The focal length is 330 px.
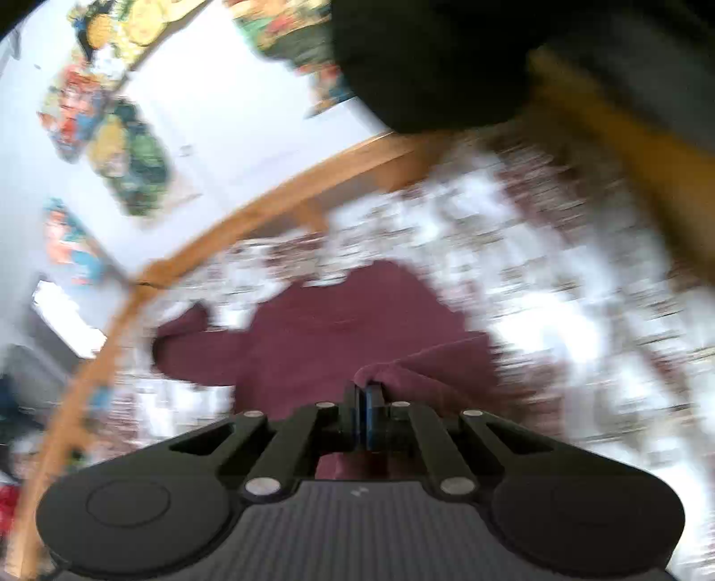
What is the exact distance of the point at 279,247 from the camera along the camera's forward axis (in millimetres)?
717

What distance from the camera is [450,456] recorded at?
0.066 meters

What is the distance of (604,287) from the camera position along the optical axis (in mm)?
286

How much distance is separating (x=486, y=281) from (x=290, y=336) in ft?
1.057

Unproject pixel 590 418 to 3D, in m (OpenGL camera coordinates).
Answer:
(0.188, -0.089, -0.216)

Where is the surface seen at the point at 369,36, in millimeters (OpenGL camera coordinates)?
(8, 281, -255)

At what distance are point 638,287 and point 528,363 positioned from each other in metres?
0.155

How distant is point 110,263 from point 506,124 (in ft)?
3.854

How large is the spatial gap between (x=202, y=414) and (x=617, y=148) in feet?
2.608

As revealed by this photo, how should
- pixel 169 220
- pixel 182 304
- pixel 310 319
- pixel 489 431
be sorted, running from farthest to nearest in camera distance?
pixel 169 220 > pixel 182 304 > pixel 310 319 > pixel 489 431

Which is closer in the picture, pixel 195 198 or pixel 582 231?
pixel 582 231

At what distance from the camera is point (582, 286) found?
0.297 meters

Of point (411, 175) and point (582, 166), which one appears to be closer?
point (582, 166)

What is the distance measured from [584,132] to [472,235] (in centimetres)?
23.8

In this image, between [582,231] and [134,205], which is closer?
[582,231]

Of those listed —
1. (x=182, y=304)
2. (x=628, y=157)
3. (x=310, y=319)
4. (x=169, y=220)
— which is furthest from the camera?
(x=169, y=220)

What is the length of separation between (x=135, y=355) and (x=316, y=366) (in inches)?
18.45

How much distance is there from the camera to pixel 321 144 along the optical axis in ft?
2.101

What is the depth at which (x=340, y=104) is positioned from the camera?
1.901 ft

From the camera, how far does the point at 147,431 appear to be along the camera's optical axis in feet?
1.691

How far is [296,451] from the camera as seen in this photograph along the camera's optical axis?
0.226 feet

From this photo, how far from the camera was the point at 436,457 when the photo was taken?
0.066 meters

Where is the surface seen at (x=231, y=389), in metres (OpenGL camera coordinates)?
(-0.228, -0.139, -0.542)
